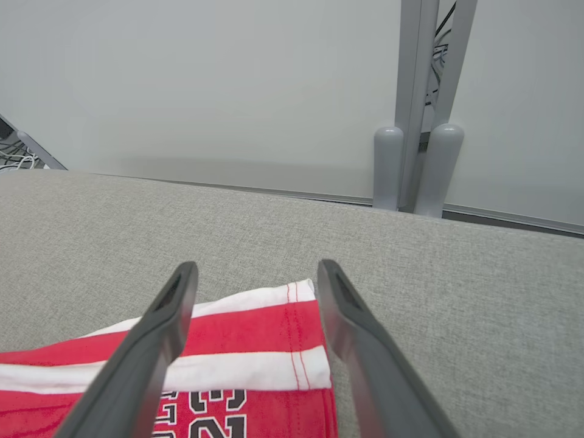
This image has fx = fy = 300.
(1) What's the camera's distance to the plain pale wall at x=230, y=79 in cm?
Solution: Around 42.9 centimeters.
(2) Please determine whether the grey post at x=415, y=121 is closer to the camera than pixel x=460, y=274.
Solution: Nope
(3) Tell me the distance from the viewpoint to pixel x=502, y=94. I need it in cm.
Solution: Close to 35.5 centimeters.
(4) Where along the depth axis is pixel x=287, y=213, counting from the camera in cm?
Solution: Pixel x=287, y=213 sits about 25.0 centimeters away.
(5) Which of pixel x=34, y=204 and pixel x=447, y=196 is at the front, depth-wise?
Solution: Pixel x=34, y=204 sits closer.
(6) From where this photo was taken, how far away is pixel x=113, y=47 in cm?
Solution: Estimated at 43.1 centimeters.
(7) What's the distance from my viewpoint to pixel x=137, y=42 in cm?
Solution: It's roughly 41.1 centimeters from the lens.
